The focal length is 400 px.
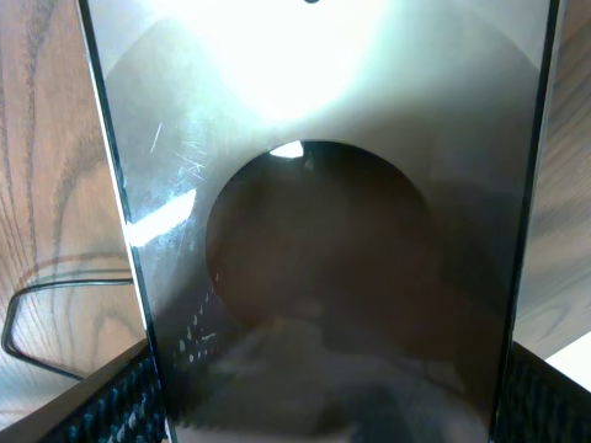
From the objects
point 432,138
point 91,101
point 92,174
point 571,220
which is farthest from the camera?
point 571,220

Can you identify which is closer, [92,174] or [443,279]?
[443,279]

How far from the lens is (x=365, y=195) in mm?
75

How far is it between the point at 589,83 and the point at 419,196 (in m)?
0.227

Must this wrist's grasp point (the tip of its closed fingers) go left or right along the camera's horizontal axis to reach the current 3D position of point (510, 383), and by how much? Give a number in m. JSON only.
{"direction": "right", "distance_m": 0.040}

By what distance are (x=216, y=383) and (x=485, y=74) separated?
3.30 inches

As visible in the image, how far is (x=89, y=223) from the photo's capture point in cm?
29.2

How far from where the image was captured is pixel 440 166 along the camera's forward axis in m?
0.071

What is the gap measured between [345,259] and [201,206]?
0.030 metres

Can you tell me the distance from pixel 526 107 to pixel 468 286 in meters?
0.035

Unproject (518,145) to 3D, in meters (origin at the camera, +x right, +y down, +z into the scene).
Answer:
(0.040, -0.014, 0.068)

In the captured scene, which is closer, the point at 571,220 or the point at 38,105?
the point at 38,105

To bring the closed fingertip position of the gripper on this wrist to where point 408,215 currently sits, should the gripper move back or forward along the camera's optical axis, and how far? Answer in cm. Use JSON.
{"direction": "back", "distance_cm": 2.0}

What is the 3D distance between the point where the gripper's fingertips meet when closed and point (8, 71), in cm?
21.7

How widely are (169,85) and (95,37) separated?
1.4 cm

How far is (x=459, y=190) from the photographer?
72mm

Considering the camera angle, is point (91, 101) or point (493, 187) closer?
point (493, 187)

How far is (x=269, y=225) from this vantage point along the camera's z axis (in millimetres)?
79

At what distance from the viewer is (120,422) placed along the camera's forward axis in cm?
7.9

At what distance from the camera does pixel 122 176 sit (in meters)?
0.079

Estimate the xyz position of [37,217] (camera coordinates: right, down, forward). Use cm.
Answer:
(-17.1, -0.3, 28.6)

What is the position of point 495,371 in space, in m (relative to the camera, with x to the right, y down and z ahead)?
(0.044, 0.033, 0.083)

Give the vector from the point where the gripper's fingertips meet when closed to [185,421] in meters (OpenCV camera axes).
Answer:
(-0.035, 0.013, 0.002)

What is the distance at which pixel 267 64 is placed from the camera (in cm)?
6.9

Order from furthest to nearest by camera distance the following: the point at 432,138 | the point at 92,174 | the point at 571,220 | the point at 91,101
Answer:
the point at 571,220 > the point at 92,174 > the point at 91,101 > the point at 432,138

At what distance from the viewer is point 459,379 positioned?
8.5cm

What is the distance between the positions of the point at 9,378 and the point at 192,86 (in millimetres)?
525
